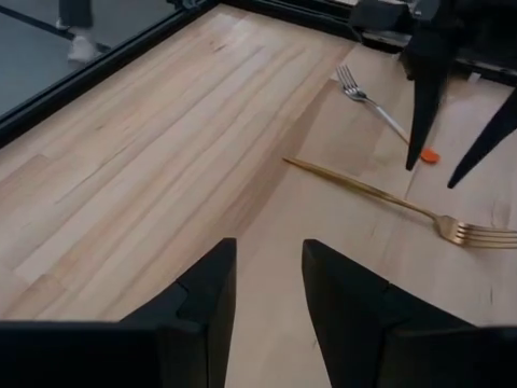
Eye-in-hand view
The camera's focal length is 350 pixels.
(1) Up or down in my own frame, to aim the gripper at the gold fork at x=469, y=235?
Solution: Go down.
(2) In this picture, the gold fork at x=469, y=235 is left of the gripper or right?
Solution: Looks like right.
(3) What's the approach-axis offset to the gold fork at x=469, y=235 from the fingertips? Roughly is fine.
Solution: Around 19 cm to go.
